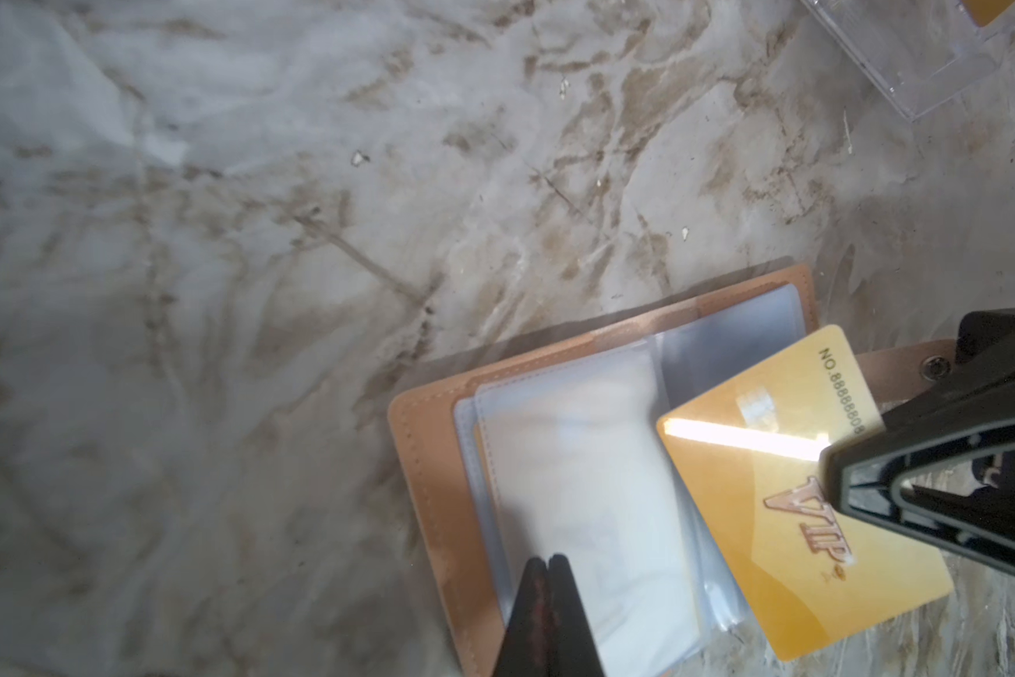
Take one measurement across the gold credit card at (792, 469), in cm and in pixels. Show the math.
Physical span ≈ 8.5 cm
Opposite edges: (744, 370), (868, 627)
Span in the image = sqrt((868 - 744)^2 + (627 - 370)^2) = 285 px
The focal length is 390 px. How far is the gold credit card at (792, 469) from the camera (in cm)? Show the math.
Depth = focal length * physical span / span in the image = 390 * 8.5 / 285 = 11.6 cm
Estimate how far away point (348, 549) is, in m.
0.092
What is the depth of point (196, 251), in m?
0.082
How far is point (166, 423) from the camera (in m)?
0.080
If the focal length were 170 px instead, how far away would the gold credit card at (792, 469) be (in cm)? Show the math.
Depth = focal length * physical span / span in the image = 170 * 8.5 / 285 = 5.1 cm
